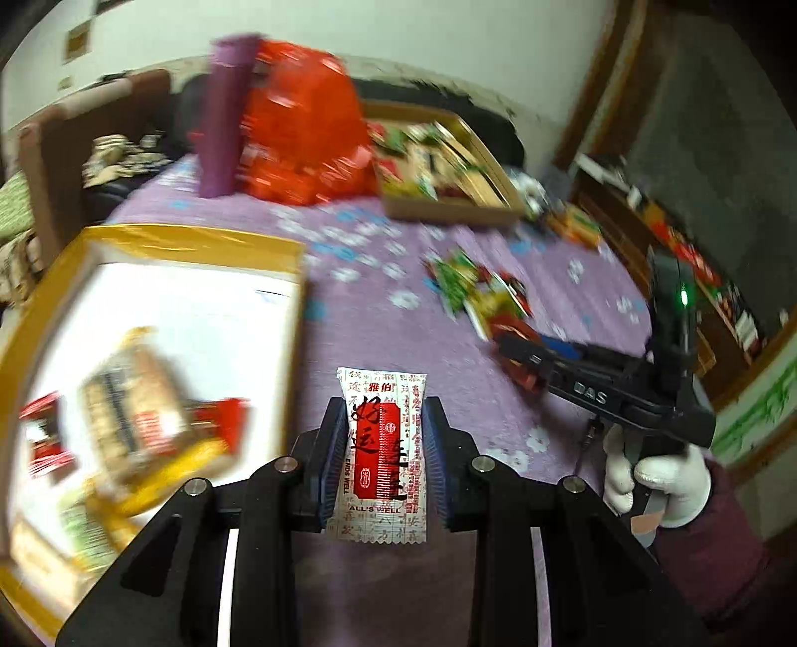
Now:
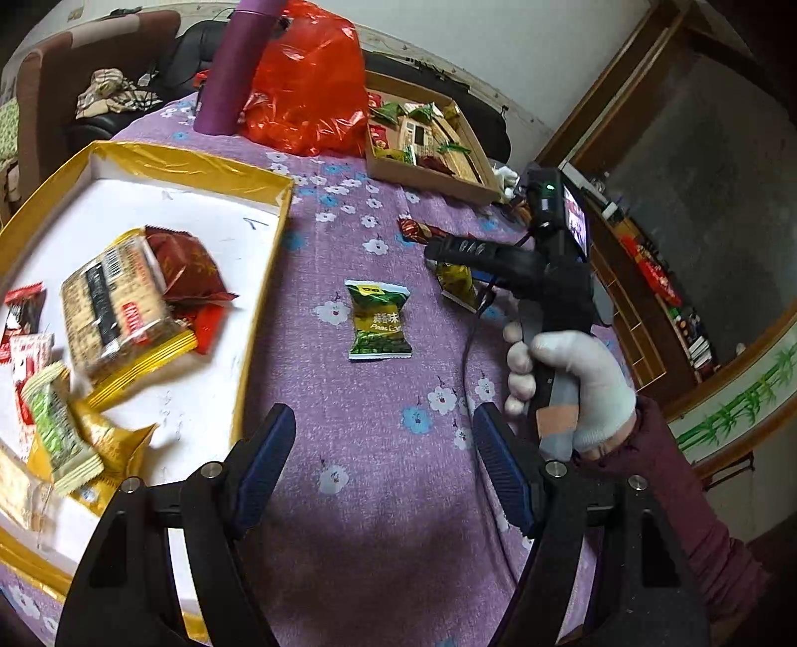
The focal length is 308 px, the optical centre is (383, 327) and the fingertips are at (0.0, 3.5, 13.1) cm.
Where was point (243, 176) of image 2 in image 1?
[249, 247]
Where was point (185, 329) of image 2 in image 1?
[206, 434]
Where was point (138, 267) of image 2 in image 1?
[150, 370]
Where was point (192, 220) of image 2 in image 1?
[204, 300]
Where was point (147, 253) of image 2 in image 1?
[157, 354]
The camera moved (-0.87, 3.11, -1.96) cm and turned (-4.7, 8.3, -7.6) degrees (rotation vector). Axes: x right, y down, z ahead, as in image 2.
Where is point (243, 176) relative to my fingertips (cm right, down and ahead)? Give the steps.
In image 1: (249, 247)
Lens distortion: too large to triangulate
Depth by eye ≈ 22.5 cm
Right of the camera ≈ -12.2 cm
Down from the camera ≈ -13.1 cm
Offset = (right, down, depth) - fingertips = (-12.2, -13.1, 22.5) - (0.0, 3.5, 13.1) = (-12.2, -16.6, 9.4) cm
Between the fingers? no
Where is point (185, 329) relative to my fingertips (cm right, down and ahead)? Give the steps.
In image 1: (206, 434)
Lens distortion: too large to triangulate
Depth by eye ≈ 14.2 cm
Right of the camera ≈ -10.8 cm
Down from the camera ≈ 0.1 cm
Offset = (right, down, depth) - fingertips = (-10.8, 0.1, 14.2) - (0.0, 3.5, 13.1) = (-10.8, -3.4, 1.1) cm
Between the fingers? no
